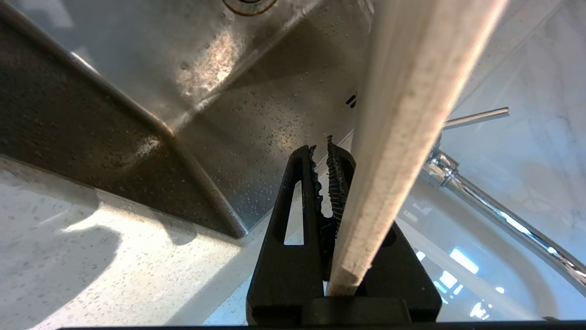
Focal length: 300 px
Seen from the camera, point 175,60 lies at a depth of 0.36 metres.
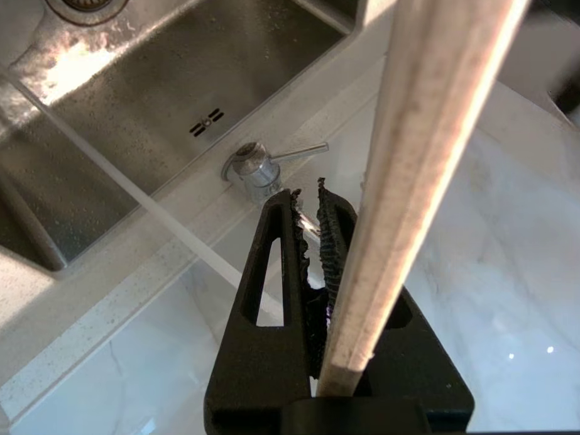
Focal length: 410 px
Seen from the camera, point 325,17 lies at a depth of 0.60 metres.
